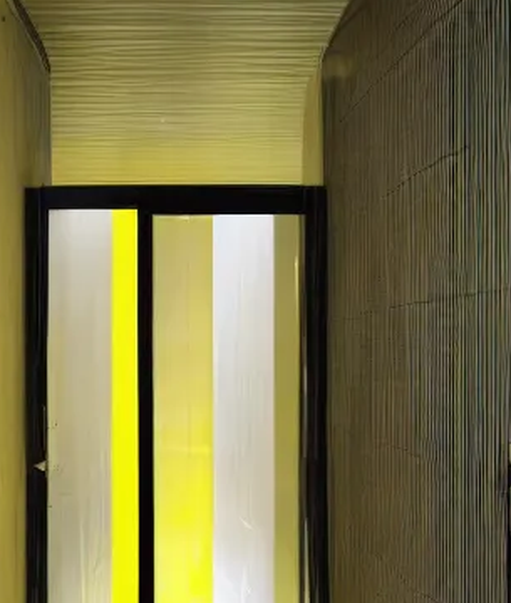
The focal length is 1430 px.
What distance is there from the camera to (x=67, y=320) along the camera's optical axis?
18.1 feet

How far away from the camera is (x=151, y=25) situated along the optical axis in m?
5.11

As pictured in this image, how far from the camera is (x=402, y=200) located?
3819 millimetres

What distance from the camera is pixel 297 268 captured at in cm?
554

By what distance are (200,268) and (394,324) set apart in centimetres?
163

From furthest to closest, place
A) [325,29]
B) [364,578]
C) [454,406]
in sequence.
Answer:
1. [325,29]
2. [364,578]
3. [454,406]

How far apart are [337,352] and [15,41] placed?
1.58 metres

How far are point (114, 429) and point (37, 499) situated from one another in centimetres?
40

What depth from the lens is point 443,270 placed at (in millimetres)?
3320

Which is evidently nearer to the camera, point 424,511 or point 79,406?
point 424,511

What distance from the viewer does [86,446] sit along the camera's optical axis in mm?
5538

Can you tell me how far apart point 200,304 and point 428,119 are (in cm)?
212

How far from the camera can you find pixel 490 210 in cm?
288

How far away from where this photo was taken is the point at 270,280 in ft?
18.2

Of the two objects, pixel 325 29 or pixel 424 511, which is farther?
pixel 325 29

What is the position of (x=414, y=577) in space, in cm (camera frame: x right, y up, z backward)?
(40, -69, -368)

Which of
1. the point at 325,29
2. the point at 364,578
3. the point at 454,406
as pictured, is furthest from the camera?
the point at 325,29

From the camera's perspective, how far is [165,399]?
18.0 ft

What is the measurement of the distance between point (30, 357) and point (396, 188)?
2072mm

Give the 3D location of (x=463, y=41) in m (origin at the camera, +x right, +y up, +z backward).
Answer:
(0.45, 0.56, -3.11)

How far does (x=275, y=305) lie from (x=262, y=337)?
14 centimetres

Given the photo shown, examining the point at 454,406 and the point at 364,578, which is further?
the point at 364,578

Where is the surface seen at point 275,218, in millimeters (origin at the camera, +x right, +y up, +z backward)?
(76, 319, -5498)
